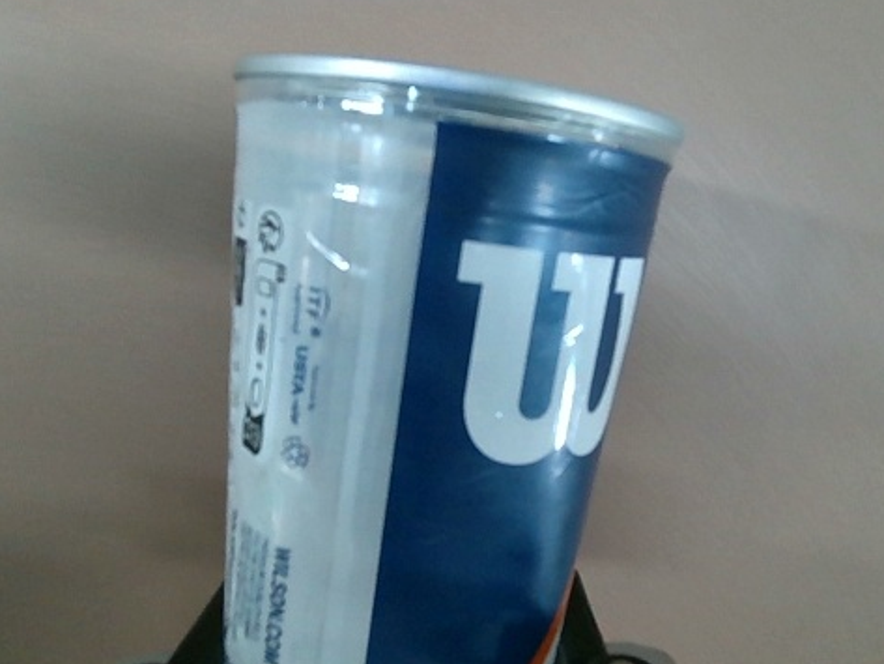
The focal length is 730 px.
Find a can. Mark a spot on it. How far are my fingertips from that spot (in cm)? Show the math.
Where the fingertips would meet: at (401, 601), depth ≈ 16.4 cm
Can: at (445, 449), depth ≈ 10.5 cm
Ahead = object depth - fingertip depth = 10.5 - 16.4 = -5.9 cm
Right of the fingertips ≈ 1.0 cm
Down from the fingertips ≈ -4.3 cm
Total distance = √(ahead² + right² + down²) = √((-5.9)² + 1.0² + (-4.3)²) = 7.4 cm
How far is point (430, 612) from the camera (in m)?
0.111
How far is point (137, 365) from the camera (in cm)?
20.0
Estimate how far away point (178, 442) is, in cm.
20.3
